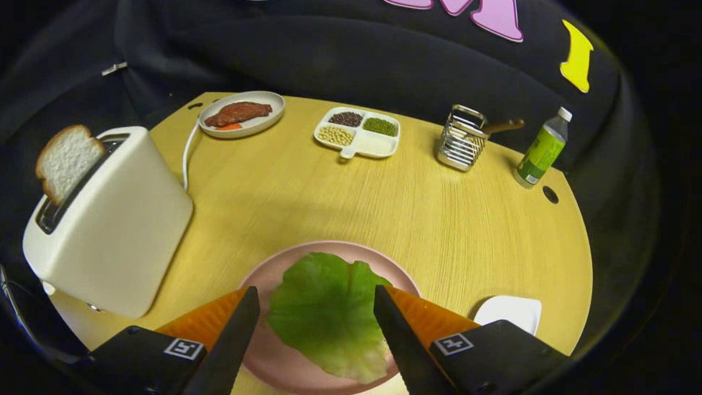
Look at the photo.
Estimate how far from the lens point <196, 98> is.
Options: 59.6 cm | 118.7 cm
59.6 cm
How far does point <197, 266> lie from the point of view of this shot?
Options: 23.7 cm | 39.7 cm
23.7 cm
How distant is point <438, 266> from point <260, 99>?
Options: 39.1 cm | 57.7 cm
57.7 cm
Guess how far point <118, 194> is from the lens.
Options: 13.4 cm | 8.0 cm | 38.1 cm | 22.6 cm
13.4 cm
